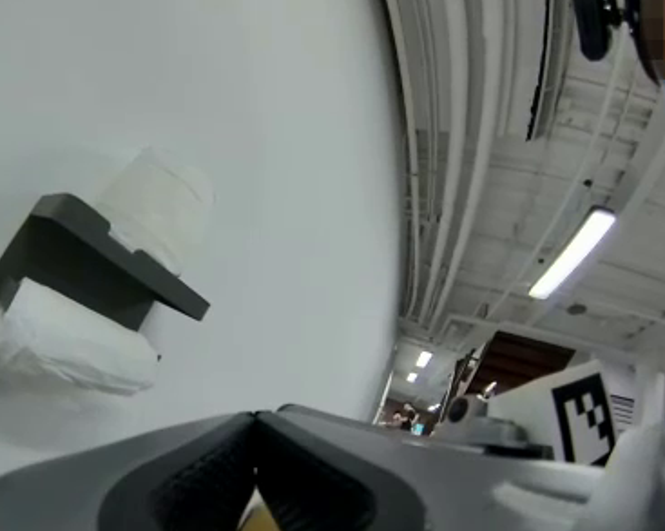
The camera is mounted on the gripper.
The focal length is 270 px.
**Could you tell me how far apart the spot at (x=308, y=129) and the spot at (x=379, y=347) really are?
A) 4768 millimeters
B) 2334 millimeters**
B

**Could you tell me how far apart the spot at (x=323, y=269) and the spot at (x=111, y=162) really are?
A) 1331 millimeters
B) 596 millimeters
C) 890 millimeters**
B

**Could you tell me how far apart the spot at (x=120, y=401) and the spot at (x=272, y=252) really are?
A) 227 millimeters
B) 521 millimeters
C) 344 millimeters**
C

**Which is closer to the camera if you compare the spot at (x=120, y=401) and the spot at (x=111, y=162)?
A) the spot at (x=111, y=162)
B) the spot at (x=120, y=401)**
A

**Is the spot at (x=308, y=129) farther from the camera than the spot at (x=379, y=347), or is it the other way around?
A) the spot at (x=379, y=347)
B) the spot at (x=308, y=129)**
A

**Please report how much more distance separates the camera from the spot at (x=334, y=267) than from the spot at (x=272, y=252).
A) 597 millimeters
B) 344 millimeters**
B

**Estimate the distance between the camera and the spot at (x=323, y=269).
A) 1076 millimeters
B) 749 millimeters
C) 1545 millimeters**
B

